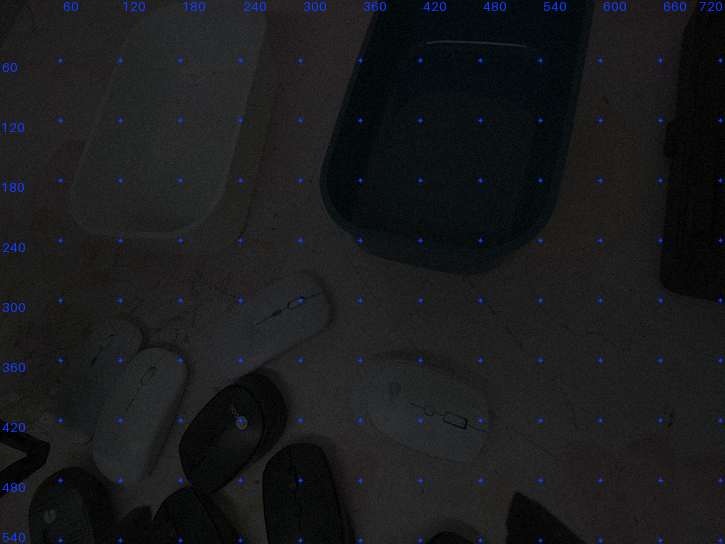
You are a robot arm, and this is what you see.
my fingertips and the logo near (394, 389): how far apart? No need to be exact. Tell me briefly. 18 cm from the fingertips.
